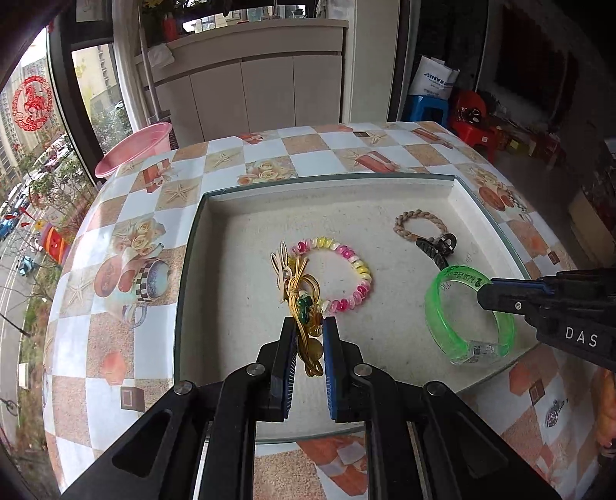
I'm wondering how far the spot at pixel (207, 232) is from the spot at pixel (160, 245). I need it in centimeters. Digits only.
6.3
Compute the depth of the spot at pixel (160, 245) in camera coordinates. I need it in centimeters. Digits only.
21.4
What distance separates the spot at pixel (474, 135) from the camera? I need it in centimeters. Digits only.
123.0
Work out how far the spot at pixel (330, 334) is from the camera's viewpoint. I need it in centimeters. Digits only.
9.7
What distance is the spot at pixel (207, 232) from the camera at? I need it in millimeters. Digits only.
206
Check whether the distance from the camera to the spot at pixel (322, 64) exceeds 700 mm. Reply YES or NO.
YES
